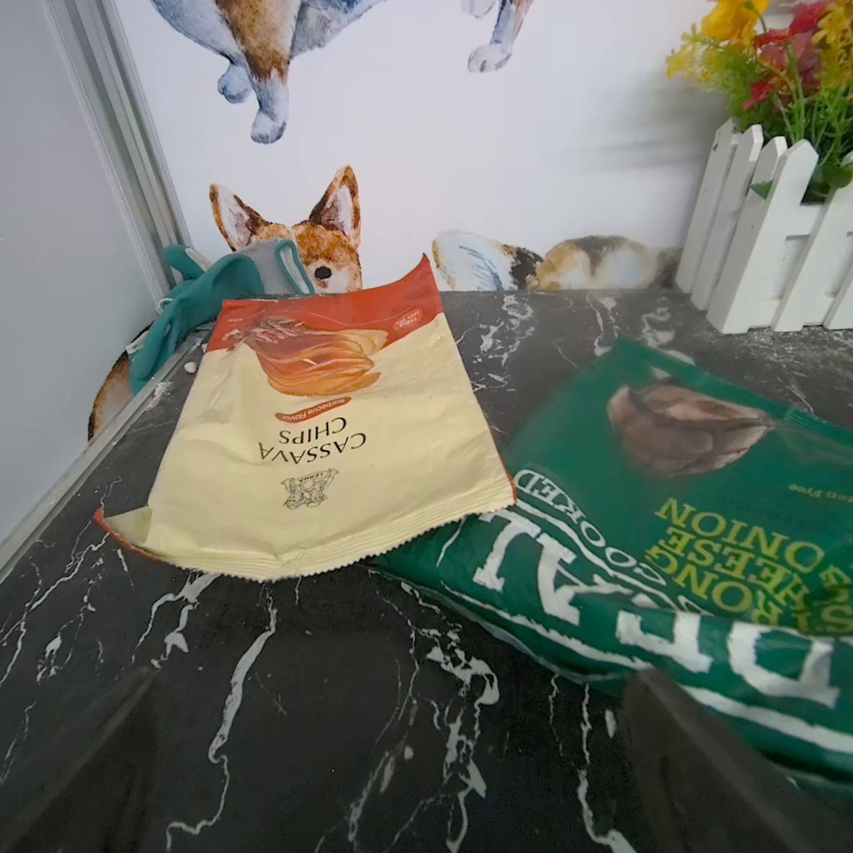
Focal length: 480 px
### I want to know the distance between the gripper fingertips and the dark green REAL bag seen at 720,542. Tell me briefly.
Roughly 16 centimeters.

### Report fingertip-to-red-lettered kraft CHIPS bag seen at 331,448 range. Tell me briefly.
Around 20 centimeters, I'd say.

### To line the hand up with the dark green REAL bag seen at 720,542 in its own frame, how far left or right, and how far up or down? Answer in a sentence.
It's 13 centimeters to the right and 4 centimeters down.

